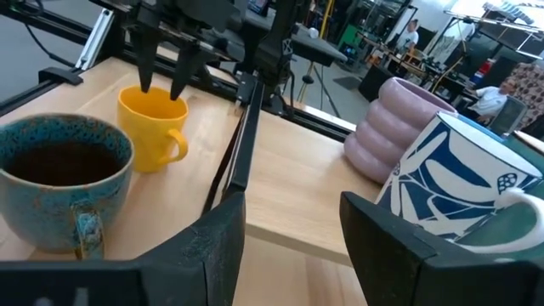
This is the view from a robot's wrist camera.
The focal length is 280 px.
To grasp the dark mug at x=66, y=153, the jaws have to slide left.
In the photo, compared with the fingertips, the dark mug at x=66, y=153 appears higher.
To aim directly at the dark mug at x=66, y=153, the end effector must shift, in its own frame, down.
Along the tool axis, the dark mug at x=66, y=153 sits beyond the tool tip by 15.6 centimeters.
